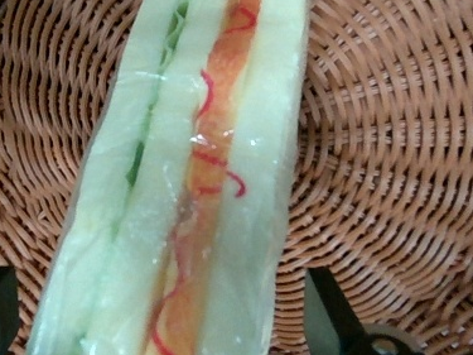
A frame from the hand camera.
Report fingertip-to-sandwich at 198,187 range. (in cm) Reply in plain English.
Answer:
5.9 cm.
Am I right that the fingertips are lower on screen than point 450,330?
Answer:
No.
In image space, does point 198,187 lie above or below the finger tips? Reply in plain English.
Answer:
In the picture, point 198,187 is above the finger tips.
